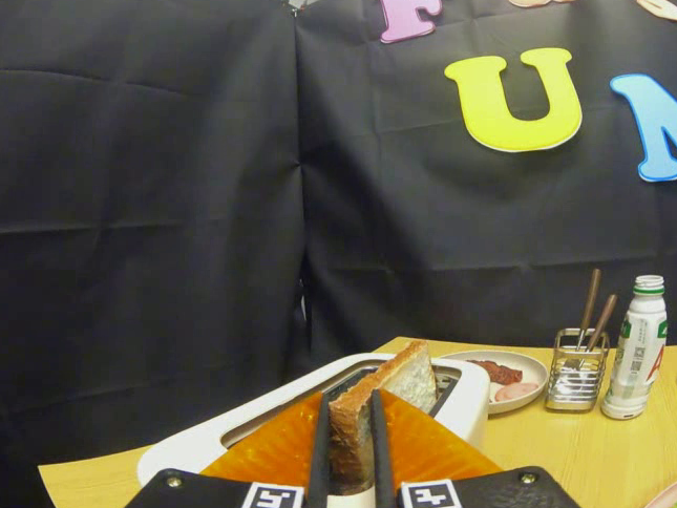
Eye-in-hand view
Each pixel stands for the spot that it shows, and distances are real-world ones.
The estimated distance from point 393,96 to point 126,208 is 73.6 cm.
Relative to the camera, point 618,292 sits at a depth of 53.0 cm.
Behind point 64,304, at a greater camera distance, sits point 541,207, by 12.7 cm.
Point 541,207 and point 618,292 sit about 27.3 cm from each other.
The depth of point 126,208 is 62.8 cm.
